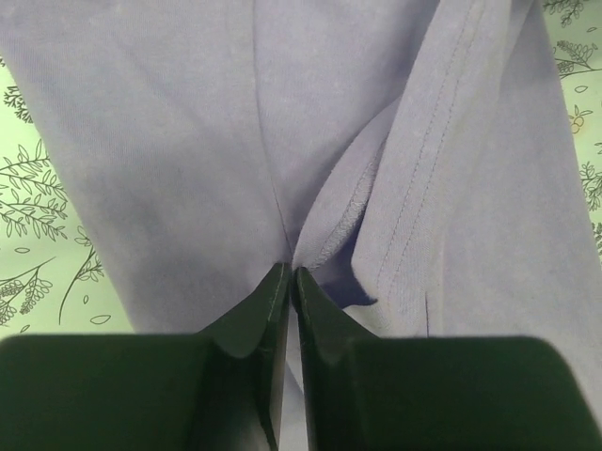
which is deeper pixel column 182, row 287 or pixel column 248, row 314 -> Pixel column 182, row 287 lies farther out.
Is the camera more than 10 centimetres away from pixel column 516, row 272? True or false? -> true
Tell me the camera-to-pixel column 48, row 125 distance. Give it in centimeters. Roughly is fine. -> That's 15 centimetres.
